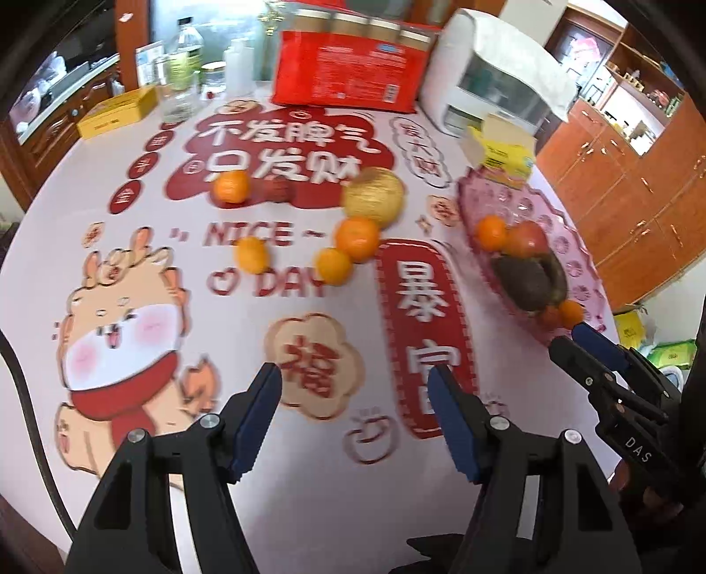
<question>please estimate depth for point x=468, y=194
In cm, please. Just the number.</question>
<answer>29</answer>
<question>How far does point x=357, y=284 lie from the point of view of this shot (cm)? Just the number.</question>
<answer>26</answer>
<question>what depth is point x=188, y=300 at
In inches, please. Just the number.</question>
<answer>9</answer>
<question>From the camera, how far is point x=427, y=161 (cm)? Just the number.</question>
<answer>39</answer>
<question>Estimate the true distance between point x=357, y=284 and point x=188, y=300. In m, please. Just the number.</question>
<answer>0.16</answer>
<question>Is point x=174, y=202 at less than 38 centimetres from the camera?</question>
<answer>yes</answer>
